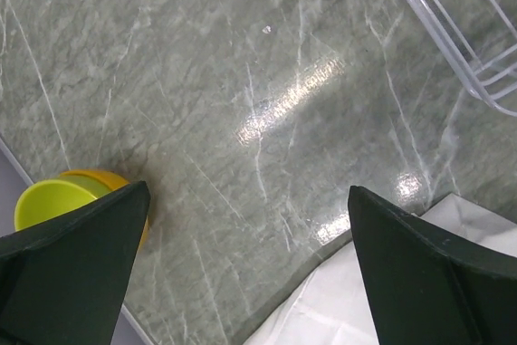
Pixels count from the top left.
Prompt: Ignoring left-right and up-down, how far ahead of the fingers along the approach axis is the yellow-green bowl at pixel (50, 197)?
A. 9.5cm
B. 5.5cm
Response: A

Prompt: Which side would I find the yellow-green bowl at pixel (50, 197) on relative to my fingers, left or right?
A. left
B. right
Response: A

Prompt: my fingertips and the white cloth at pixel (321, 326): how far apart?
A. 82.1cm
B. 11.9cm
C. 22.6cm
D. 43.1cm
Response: C

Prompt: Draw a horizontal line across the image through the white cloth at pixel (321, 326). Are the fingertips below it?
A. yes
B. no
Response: B

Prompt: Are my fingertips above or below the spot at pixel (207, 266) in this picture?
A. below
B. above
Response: B

